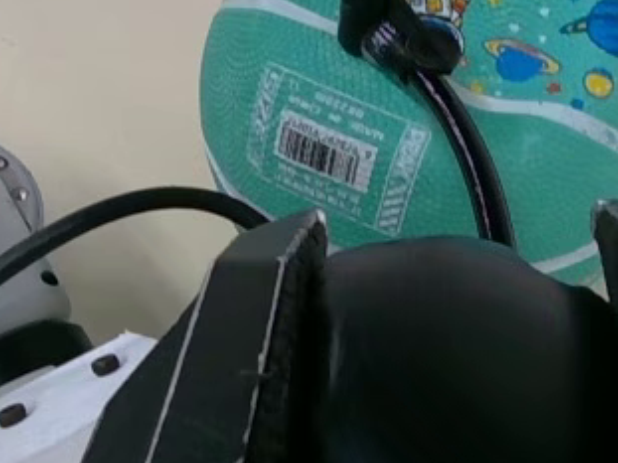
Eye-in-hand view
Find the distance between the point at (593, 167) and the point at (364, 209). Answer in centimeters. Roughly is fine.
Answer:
7
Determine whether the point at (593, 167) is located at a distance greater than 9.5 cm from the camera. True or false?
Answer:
true
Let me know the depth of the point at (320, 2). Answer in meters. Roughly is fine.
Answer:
0.23
